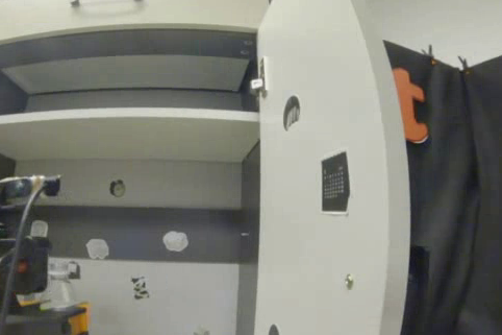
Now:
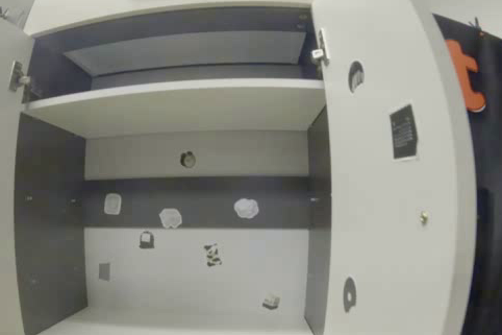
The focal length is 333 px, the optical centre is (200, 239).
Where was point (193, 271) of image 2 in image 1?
[120, 304]
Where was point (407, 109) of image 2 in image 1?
[341, 156]
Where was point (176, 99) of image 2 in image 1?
[105, 127]
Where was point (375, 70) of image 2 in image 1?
[312, 107]
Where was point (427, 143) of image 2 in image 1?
[357, 197]
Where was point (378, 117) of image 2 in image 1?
[311, 163]
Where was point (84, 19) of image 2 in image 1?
[23, 35]
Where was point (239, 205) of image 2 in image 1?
[167, 237]
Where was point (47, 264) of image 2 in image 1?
out of view
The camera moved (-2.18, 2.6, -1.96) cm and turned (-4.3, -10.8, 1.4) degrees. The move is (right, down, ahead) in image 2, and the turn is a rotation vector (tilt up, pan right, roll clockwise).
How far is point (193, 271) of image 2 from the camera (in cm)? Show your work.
In image 1: (120, 304)
Lens distortion: too large to triangulate
Depth ~ 74.2 cm
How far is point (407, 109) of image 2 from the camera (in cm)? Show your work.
In image 1: (341, 156)
Lens distortion: too large to triangulate
Depth ~ 18.2 cm
